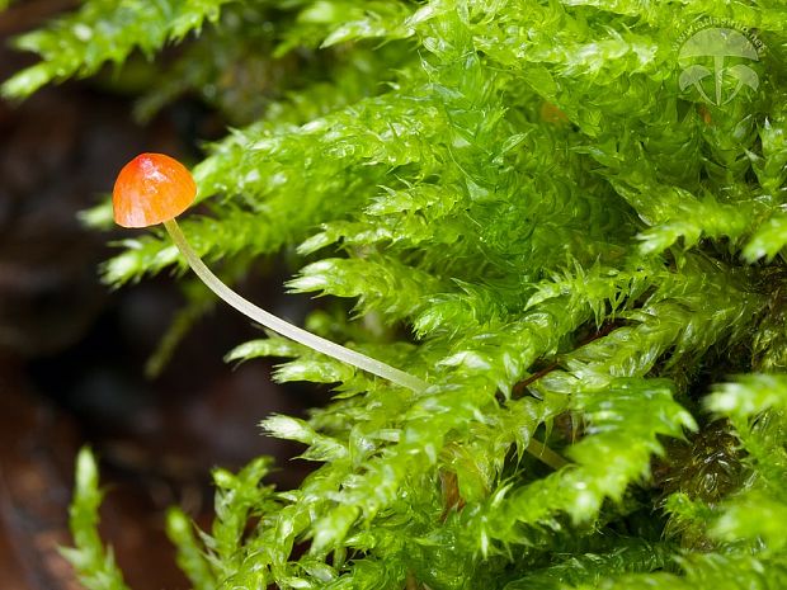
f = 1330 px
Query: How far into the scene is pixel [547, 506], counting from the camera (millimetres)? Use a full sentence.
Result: As far as I can tell, pixel [547, 506] is 90 millimetres from the camera.
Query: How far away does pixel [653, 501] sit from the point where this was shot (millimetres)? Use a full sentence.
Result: The camera depth at pixel [653, 501] is 101 millimetres.
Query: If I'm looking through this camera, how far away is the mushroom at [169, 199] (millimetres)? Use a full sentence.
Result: The estimated depth of the mushroom at [169, 199] from the camera is 100 millimetres.
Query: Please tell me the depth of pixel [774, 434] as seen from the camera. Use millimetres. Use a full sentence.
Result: The z-distance from the camera to pixel [774, 434] is 95 millimetres.
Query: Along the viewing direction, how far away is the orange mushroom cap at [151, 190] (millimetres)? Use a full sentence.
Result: The orange mushroom cap at [151, 190] sits 99 millimetres from the camera.
